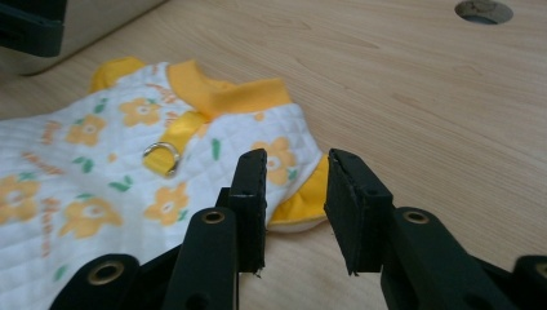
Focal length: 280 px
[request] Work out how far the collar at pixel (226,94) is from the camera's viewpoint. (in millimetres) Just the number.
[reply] 189
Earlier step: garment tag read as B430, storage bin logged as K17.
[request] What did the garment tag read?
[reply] B430
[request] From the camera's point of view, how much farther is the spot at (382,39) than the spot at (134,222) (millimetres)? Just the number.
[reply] 94
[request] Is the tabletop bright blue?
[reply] No, the tabletop is a light wood colour.
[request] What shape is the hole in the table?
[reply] The hole in the table is round.
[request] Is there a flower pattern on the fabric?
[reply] Yes, the fabric has a flower pattern.
